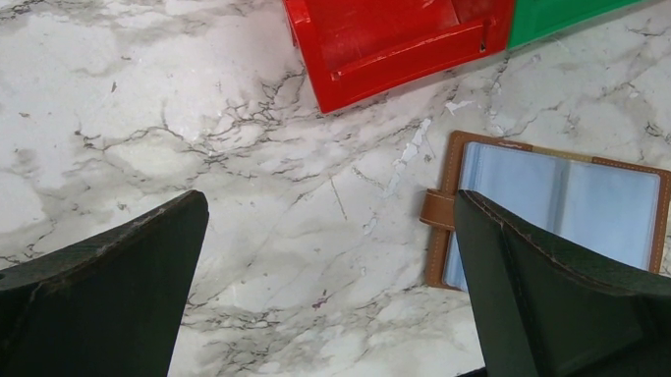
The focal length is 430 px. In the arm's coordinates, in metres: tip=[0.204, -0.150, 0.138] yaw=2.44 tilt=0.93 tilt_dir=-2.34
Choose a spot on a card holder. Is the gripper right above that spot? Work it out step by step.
Card holder: at (573, 170)
Going straight down, the gripper lands at: (322, 187)
Offset right in the picture ≈ 0.167 m
Offset up in the picture ≈ 0.010 m
Picture right, in the arm's axes = (cos(yaw), sin(yaw)) = (cos(2.44), sin(2.44)) = (-0.764, 0.645)
Picture up, in the arm's axes = (-sin(yaw), cos(yaw)) = (-0.645, -0.764)
Move = offset right · picture right + offset up · picture up = 0.167 · (-0.764, 0.645) + 0.010 · (-0.645, -0.764) = (-0.134, 0.100) m
Goal = tip + move = (0.204, -0.150) + (-0.134, 0.100) = (0.070, -0.050) m
Distance to move = √((-0.134)² + 0.100²) = 0.167 m
Lined up (within 0.02 m)? 0.167 ≥ 0.02, so no
